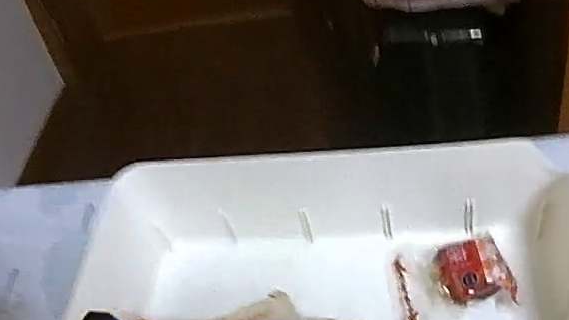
(1) Would the item at column 472, row 268 go between two walls 80 mm apart? Return a boolean.
Solution: true
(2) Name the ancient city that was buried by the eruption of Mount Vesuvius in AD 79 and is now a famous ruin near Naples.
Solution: Pompeii
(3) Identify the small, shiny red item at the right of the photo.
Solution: A packet or wrapper
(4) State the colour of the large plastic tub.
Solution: The tub is off-white.
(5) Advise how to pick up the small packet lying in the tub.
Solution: Pinch it gently by an edge so the wrapper and whatever is inside don't get crushed.
